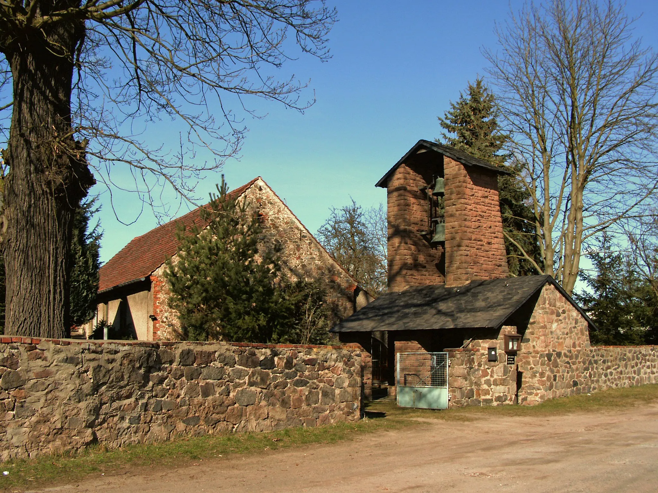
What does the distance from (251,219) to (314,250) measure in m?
4.98

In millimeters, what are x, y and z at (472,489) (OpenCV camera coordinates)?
(1585, 2686, 6793)

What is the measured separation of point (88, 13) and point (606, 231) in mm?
22166

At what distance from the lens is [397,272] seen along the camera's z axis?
20.4 metres

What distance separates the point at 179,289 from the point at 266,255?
2.43 metres

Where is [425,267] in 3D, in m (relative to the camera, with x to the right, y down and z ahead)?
(3.27, 0.72, 20.95)

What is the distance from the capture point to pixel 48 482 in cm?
676

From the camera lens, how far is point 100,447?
26.7 feet

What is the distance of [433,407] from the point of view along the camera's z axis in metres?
15.9

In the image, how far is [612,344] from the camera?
86.7 feet

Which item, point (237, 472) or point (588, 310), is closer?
point (237, 472)

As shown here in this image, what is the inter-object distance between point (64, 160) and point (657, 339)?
27.2 meters

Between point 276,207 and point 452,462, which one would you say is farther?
point 276,207

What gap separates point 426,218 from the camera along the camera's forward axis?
69.1 feet

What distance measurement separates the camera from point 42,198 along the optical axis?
8734 mm

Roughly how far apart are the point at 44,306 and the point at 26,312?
242 millimetres

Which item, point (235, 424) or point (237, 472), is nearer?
point (237, 472)

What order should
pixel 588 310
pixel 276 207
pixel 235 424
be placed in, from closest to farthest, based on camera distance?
pixel 235 424
pixel 276 207
pixel 588 310

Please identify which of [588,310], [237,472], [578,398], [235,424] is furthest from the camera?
[588,310]

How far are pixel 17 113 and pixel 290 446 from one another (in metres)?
6.35

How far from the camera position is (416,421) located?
43.4 feet

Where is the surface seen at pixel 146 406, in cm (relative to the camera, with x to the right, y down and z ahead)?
(-260, 228, 877)

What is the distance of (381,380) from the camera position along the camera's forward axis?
22922mm
